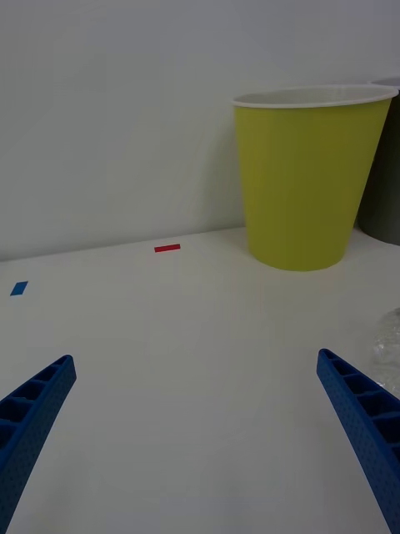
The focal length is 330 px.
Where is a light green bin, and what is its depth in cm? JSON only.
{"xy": [309, 171], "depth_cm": 40.0}
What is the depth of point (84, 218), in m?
0.588
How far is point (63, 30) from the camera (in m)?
0.444
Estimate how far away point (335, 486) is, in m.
0.245
